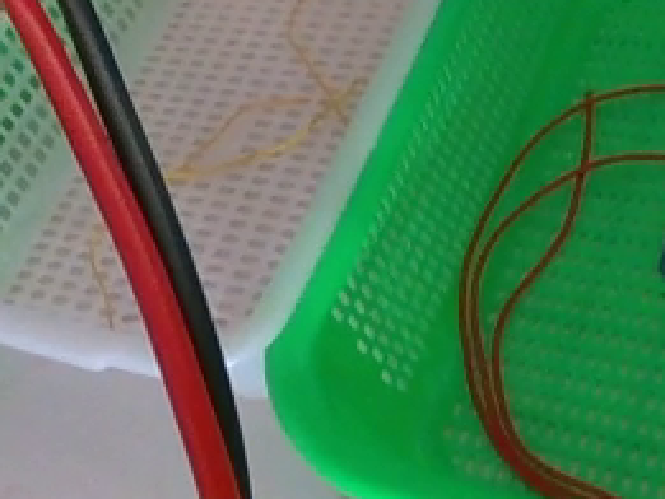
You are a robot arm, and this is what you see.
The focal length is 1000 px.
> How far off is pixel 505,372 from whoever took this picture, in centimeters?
Its depth is about 43.7 cm.
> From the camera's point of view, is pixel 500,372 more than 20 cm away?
yes
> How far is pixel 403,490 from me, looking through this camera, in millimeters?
Depth: 320 mm.
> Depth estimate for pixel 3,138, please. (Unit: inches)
It's about 21.5 in away.
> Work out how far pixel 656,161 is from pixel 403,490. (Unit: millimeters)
Close to 232 mm.
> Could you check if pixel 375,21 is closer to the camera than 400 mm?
no
